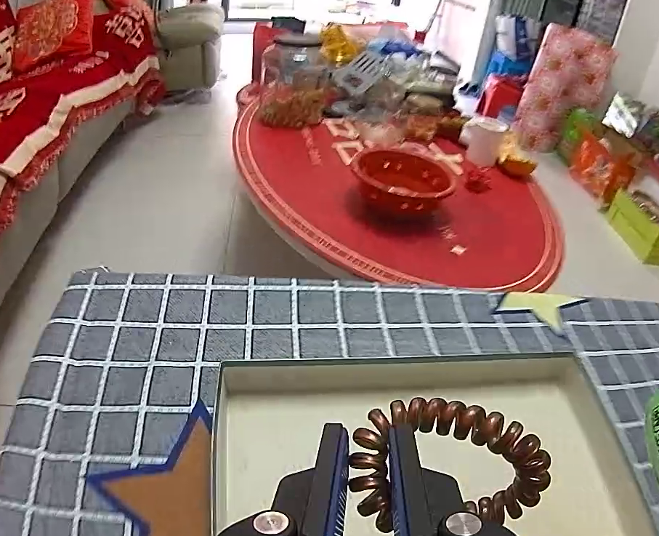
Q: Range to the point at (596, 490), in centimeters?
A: Approx. 27 cm.
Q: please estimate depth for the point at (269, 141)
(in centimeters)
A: Approx. 94 cm.
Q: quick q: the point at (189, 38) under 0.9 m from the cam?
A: No.
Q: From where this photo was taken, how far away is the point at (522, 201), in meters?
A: Approx. 0.87 m.
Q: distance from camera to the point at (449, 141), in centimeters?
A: Approx. 107 cm.
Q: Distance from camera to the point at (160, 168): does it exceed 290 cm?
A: No.
